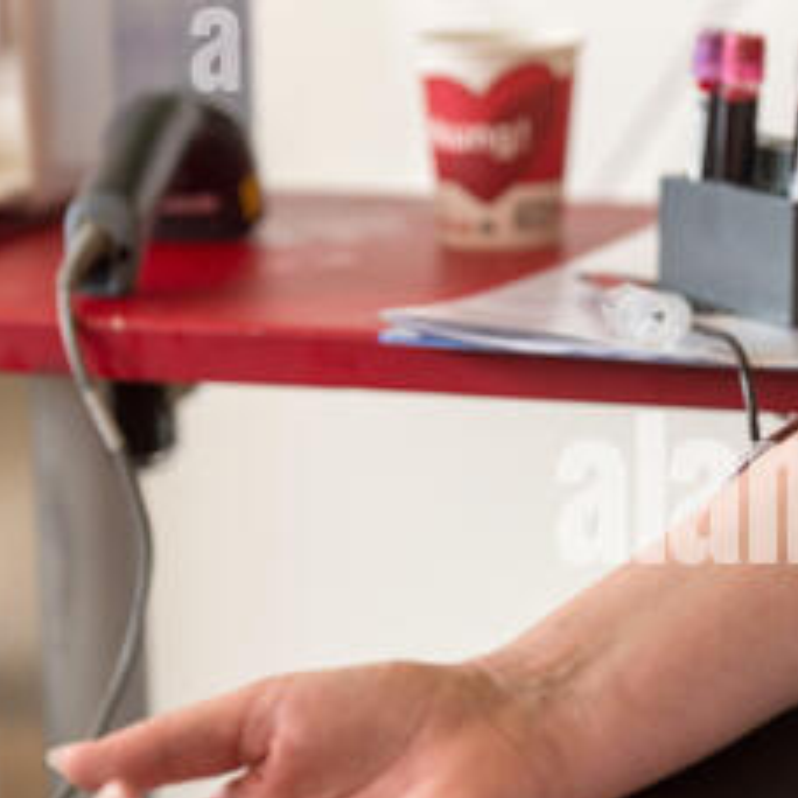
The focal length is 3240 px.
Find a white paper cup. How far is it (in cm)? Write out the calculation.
Pixel: (498, 134)
Edges: (495, 33), (502, 246)
Size in the image = √((502 - 495)² + (246 - 33)²) = 213 px
Physical size ≈ 9.5 cm
Depth = focal length × physical size / size in the image = 3240 × 9.5 / 213 = 144.5 cm
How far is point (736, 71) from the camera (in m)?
1.306
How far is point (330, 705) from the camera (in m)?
0.955
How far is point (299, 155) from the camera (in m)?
1.713
